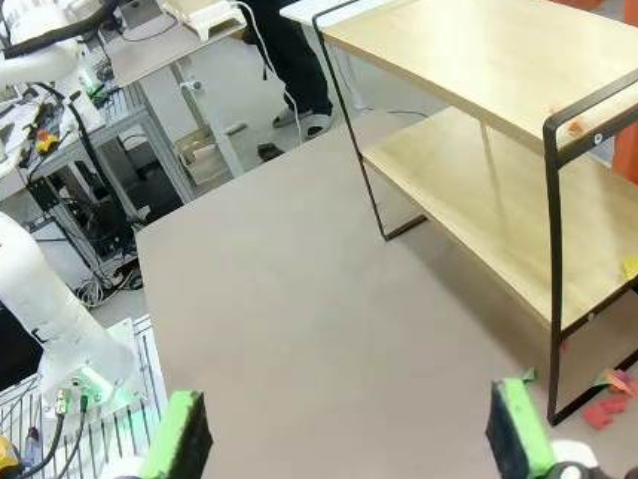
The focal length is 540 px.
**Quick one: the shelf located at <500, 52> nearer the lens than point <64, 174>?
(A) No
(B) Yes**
(B)

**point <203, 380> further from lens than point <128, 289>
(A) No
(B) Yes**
(A)

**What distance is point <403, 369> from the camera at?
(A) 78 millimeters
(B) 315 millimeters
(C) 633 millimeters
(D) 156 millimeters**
(C)

